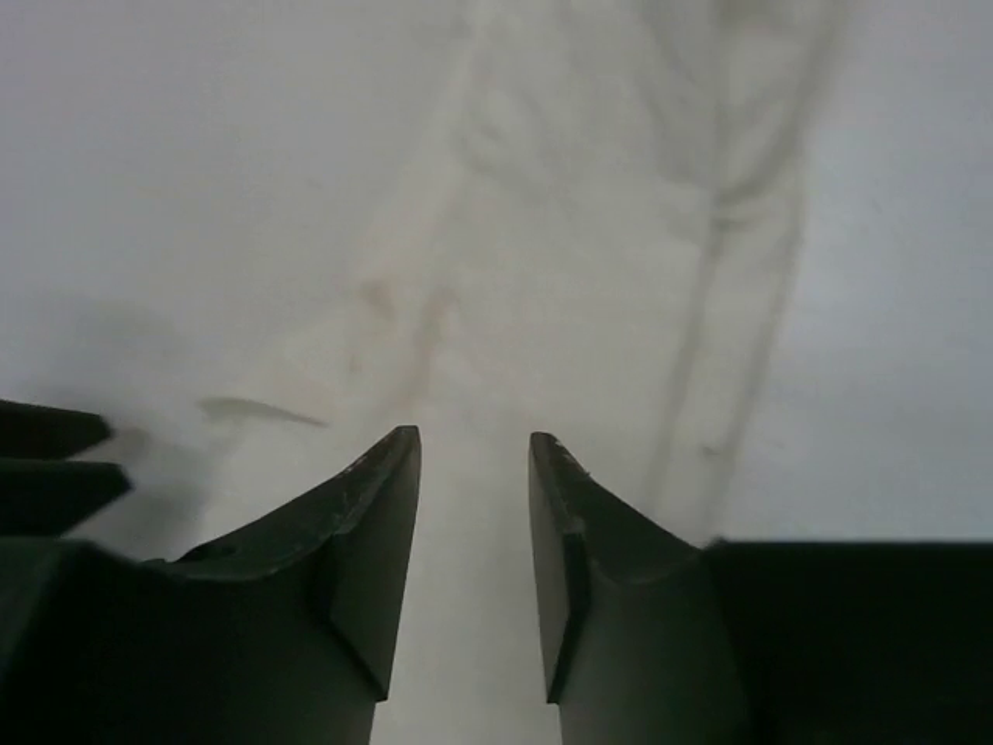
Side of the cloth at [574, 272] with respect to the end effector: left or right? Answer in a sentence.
To reach the cloth at [574, 272], the hand has to go right.
